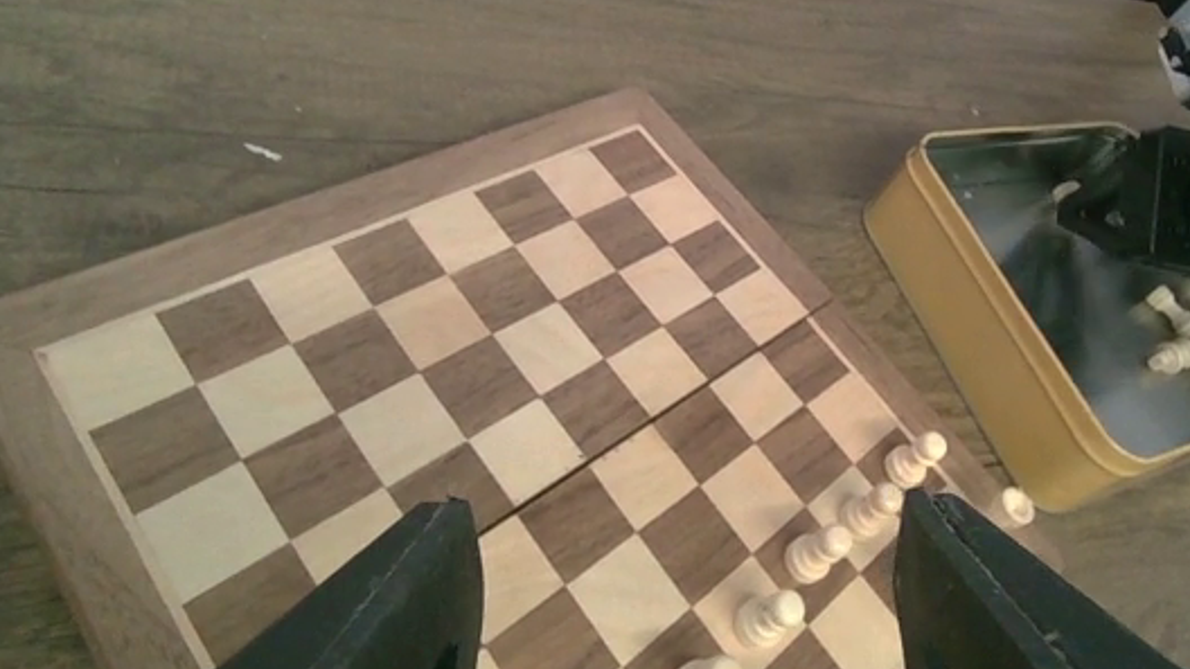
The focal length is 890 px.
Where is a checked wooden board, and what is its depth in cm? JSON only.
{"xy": [544, 323], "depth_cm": 33.5}
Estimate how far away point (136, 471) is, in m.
0.25
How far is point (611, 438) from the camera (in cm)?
31.5
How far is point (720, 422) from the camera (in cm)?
33.6
